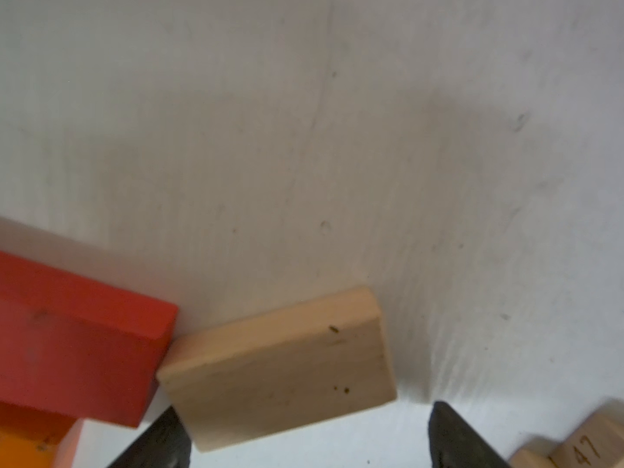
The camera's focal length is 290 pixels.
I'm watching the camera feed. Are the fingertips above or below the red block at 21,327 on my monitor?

below

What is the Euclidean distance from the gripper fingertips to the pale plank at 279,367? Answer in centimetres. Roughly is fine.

3

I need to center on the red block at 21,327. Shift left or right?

left

